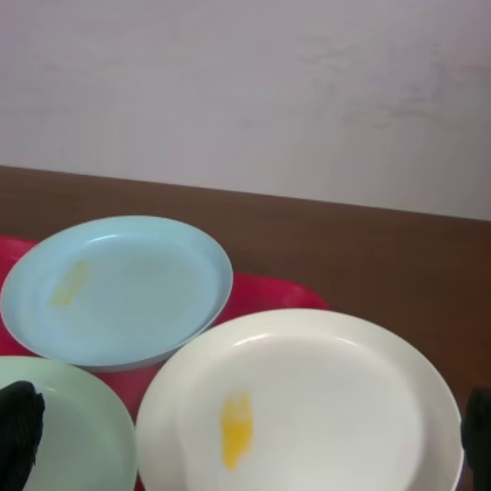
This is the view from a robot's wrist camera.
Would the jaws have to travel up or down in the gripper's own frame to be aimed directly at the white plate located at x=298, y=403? down
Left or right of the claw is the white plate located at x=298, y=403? right
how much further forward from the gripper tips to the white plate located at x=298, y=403 14.6 centimeters
